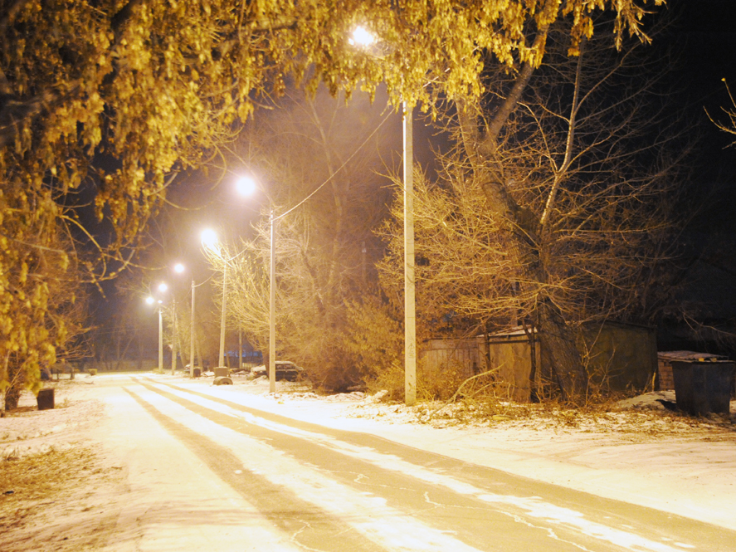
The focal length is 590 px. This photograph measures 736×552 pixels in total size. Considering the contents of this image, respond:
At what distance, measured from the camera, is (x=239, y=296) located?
30.5 meters

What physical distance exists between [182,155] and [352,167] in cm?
2148

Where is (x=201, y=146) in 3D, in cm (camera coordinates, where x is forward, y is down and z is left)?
(692, -152, 195)

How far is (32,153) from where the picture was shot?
5.53 meters

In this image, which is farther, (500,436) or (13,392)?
(13,392)

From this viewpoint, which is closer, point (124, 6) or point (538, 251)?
point (124, 6)

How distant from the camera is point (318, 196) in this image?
2760 centimetres

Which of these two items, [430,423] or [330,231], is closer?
[430,423]

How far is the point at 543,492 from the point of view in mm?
6656

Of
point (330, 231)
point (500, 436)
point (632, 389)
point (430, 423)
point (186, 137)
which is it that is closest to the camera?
point (186, 137)

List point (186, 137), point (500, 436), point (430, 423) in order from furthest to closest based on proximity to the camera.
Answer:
1. point (430, 423)
2. point (500, 436)
3. point (186, 137)

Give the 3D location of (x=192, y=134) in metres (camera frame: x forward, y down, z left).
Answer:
(6.43, -1.54, 1.90)

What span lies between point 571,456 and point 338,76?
641cm

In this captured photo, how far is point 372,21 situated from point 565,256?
994 cm

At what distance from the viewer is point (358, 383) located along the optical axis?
83.6 feet

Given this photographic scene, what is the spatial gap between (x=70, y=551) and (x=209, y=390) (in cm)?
2630

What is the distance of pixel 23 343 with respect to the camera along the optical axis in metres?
4.87

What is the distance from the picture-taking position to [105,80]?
226 inches

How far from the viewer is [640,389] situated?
16499 mm

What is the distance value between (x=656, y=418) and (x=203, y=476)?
921 centimetres

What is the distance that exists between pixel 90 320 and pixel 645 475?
57.7m

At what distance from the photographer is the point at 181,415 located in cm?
1682

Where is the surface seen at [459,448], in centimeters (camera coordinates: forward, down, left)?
(1005, 294, -155)
